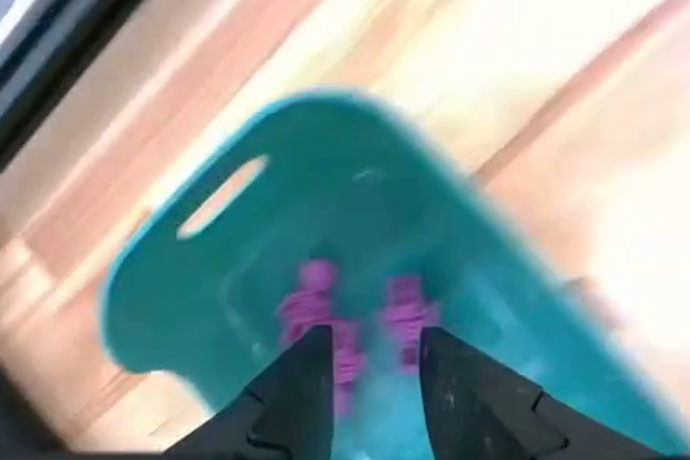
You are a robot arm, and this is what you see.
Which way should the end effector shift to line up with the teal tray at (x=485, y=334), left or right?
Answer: Hmm, right.
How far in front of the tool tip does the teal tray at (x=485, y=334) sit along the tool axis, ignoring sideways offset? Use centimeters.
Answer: I'd say 6.1 cm.
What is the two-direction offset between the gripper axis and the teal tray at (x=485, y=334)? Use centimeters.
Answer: It's 4.3 cm to the right and 2.9 cm down in the gripper's frame.
